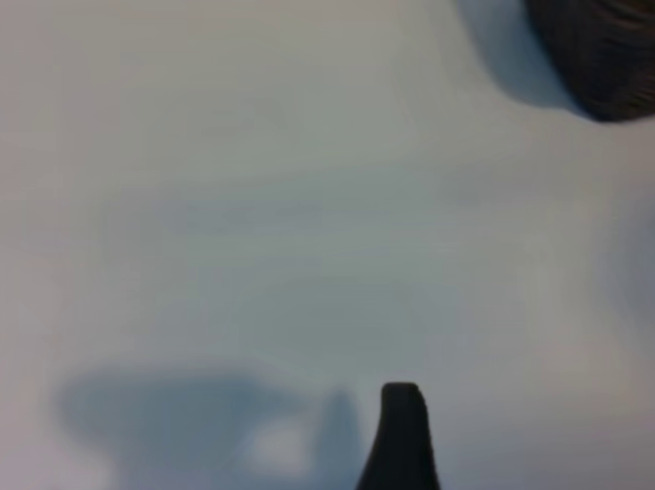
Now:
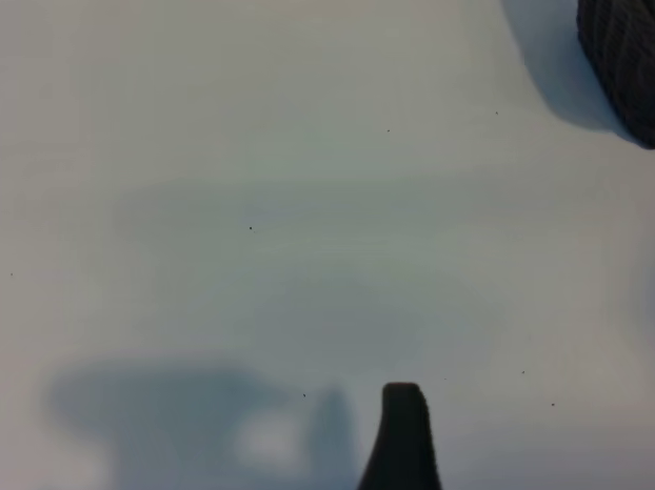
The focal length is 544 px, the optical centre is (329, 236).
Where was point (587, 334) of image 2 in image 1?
[538, 303]
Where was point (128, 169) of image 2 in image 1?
[76, 177]
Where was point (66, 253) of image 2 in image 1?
[18, 267]
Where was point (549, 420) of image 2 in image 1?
[505, 389]
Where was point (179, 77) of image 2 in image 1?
[123, 80]
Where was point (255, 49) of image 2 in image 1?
[198, 47]
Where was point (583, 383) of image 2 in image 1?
[537, 350]
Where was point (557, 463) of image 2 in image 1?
[515, 430]
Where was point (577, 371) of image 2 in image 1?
[530, 340]
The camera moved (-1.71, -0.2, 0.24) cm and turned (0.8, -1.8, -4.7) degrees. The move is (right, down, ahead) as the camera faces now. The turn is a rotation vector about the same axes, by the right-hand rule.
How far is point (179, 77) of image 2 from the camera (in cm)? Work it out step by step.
In image 1: (123, 80)
Lens distortion: small
Without the rotation = (123, 80) rotated by (-0.8, 1.8, 4.7) degrees = (156, 74)
Parallax in x = 156 − 179 = -23 px
Pixels from centre = 156 − 329 = -173 px
Depth = (focal length × move right − pixels from centre × move ahead) / parallax = (544 × (-1.71) − (-173) × 0.24) / (-23) = (-930.24 − (-41.52)) / (-23) = -888.72 / (-23) = 38.6 cm
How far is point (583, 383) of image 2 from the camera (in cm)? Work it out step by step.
In image 1: (537, 350)
Lens distortion: small
Without the rotation = (537, 350) rotated by (-0.8, 1.8, 4.7) degrees = (547, 377)
Parallax in x = 547 − 583 = -36 px
Pixels from centre = 547 − 329 = 218 px
Depth = (focal length × move right − pixels from centre × move ahead) / parallax = (544 × (-1.71) − 218 × 0.24) / (-36) = (-930.24 − 52.32) / (-36) = -982.56 / (-36) = 27.3 cm
